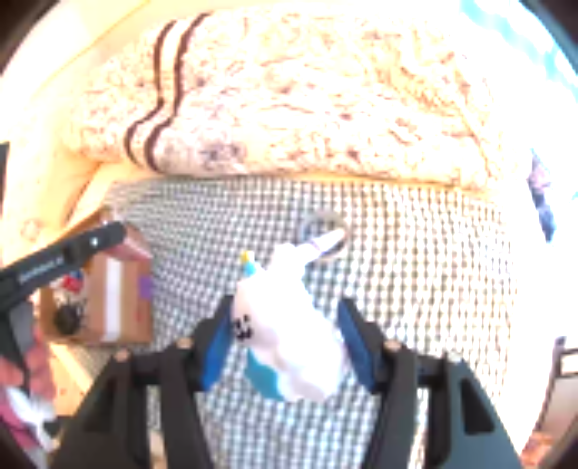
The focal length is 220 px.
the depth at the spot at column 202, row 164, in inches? 15.8
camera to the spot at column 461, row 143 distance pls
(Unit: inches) 10.3
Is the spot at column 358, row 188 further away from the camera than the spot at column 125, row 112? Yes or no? no
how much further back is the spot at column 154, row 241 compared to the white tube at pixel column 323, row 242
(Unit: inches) 3.6
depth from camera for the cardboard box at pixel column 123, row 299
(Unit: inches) 10.9
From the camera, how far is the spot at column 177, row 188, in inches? 17.2
